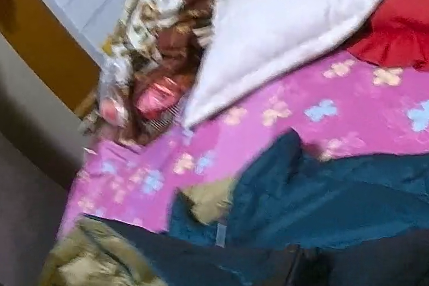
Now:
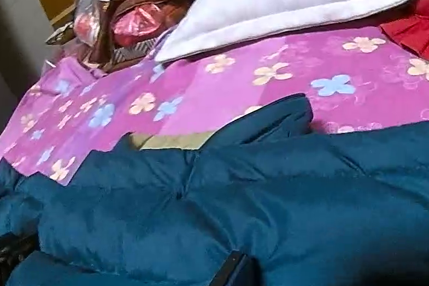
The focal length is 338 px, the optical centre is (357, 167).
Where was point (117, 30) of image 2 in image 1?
[141, 107]
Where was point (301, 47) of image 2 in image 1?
[294, 85]
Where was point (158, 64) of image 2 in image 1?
[187, 128]
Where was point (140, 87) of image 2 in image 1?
[176, 151]
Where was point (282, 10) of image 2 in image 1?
[270, 59]
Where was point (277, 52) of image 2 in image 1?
[276, 94]
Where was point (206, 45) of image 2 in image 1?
[219, 103]
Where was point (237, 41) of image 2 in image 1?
[244, 94]
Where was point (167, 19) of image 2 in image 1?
[182, 87]
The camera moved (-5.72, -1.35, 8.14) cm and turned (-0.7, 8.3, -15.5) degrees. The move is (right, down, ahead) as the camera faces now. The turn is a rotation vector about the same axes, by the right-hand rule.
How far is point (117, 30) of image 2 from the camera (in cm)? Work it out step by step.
Same point in image 1: (141, 107)
Lens distortion: too large to triangulate
Depth: about 53.9 cm
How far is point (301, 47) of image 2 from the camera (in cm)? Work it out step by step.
Same point in image 1: (294, 85)
Lens distortion: too large to triangulate
Depth: about 37.1 cm
